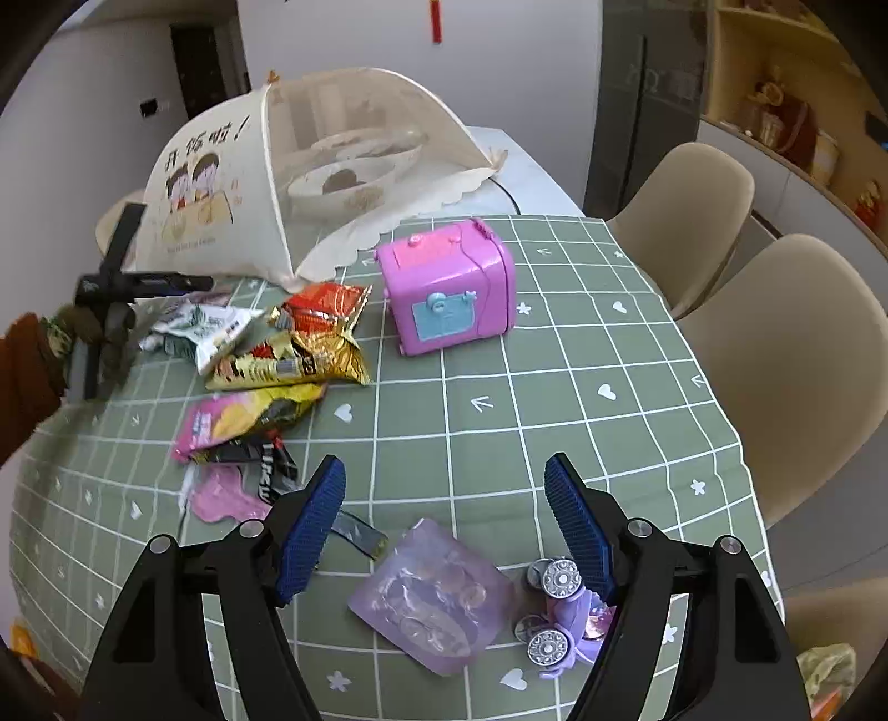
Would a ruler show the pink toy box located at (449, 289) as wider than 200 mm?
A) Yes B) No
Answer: B
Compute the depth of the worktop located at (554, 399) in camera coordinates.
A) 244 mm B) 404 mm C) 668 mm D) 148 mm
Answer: A
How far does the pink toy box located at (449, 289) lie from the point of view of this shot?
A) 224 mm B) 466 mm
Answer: A
